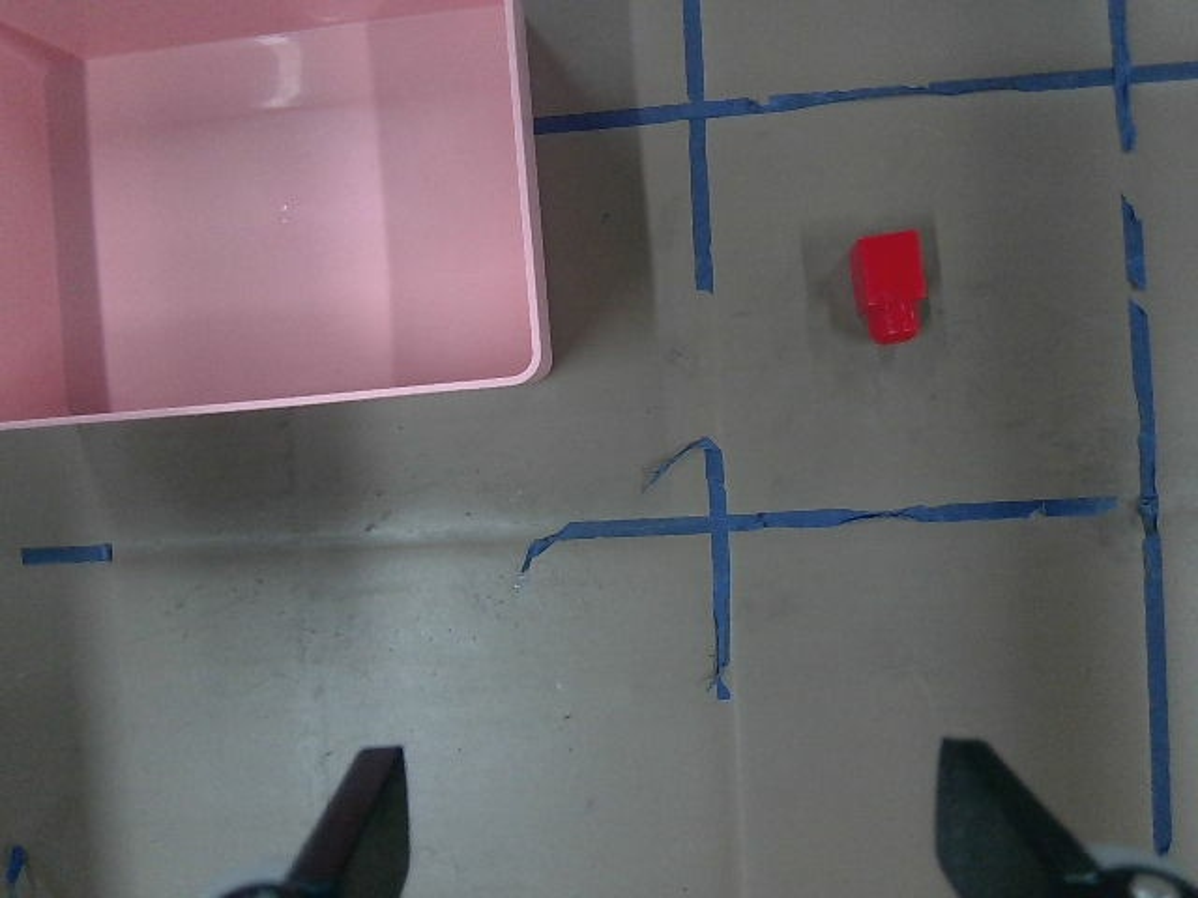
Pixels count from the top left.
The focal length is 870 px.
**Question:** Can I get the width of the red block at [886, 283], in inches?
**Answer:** The real-world width of the red block at [886, 283] is close to 1.4 inches.

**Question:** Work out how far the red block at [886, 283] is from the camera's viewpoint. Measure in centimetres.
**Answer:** In this image, the depth of the red block at [886, 283] is roughly 46.0 centimetres.

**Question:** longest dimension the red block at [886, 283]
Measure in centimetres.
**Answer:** Taking its longest dimension, the red block at [886, 283] measures about 5.8 centimetres.

